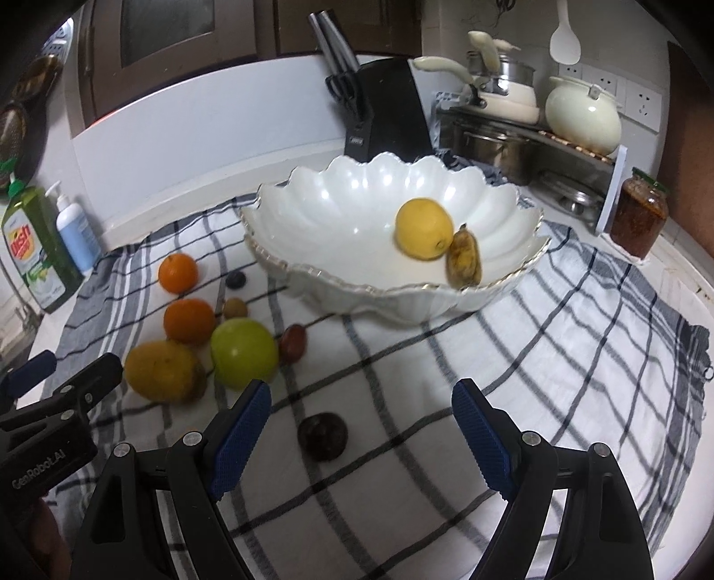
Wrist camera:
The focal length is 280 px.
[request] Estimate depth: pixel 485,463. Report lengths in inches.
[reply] 2.8 inches
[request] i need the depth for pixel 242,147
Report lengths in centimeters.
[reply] 40.4 centimeters
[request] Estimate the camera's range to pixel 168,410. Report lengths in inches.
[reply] 6.2 inches
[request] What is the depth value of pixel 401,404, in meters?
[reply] 0.166 meters
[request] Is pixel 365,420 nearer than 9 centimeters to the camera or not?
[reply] No
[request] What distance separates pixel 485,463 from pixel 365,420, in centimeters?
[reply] 9.7 centimeters
